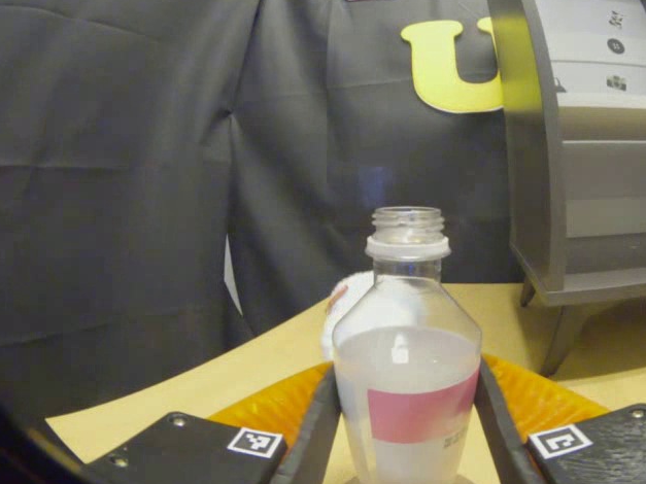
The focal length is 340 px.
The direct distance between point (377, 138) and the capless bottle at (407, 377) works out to 28.5 in.
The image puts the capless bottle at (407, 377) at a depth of 4.0 in.
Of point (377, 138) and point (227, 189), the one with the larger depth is point (227, 189).
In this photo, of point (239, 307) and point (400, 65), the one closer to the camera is point (400, 65).
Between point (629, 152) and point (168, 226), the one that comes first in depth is point (629, 152).
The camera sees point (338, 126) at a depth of 30.6 in.
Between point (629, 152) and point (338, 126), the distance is 25.9 in.
